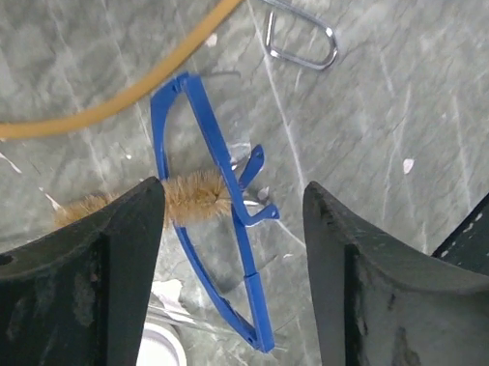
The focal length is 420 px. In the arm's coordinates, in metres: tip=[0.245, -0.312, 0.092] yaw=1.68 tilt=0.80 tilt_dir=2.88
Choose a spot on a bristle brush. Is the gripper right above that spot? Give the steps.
Bristle brush: pixel (185, 197)
Spot straight below the gripper: (184, 145)
Error right in the image ≈ -0.004 m
Error up in the image ≈ -0.023 m
Image right, in the arm's axes = (cos(yaw), sin(yaw)) = (cos(1.68), sin(1.68)) = (-0.109, 0.994)
Image up, in the arm's axes = (-sin(yaw), cos(yaw)) = (-0.994, -0.109)
Move = error right × image right + error up × image up = -0.004 × (-0.109, 0.994) + (-0.023) × (-0.994, -0.109) = (0.023, -0.001) m
New position = tip + move = (0.245, -0.312) + (0.023, -0.001) = (0.268, -0.313) m
Distance to move = √(0.023² + (-0.001)²) = 0.023 m
Lined up (within 0.02 m)? 0.023 ≥ 0.02, so no
